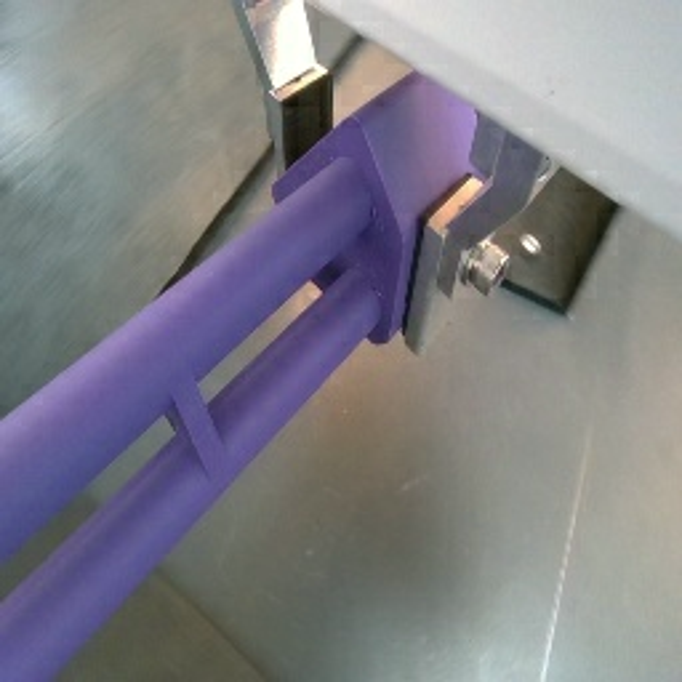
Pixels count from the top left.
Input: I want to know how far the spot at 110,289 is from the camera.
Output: Approx. 245 mm
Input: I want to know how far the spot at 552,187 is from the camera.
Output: Approx. 287 mm
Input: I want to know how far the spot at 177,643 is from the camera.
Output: Approx. 166 mm
